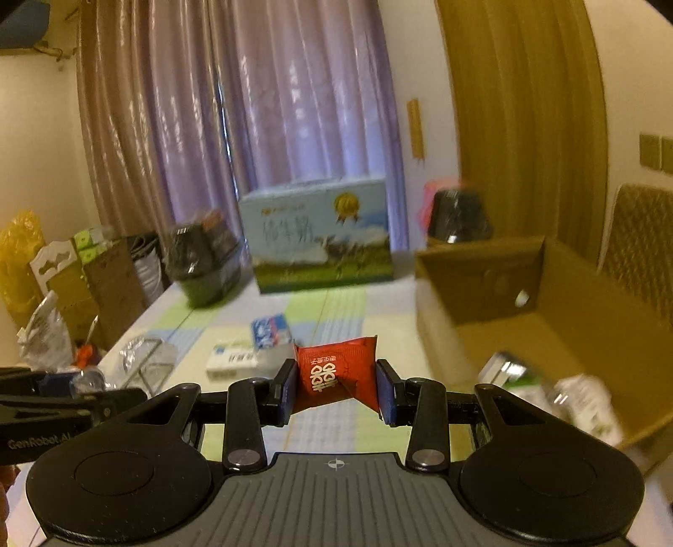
Operator: Tell me the distance from the camera to the spot at pixel [168, 66].
1) 1.16 m
2) 0.64 m
Robot: 1
Operator: Depth to the spot at pixel [258, 57], please.
1) 0.77 m
2) 1.20 m
Robot: 2
Operator: Camera distance of the spot at pixel [105, 141]?
1) 0.63 m
2) 1.35 m
Robot: 2
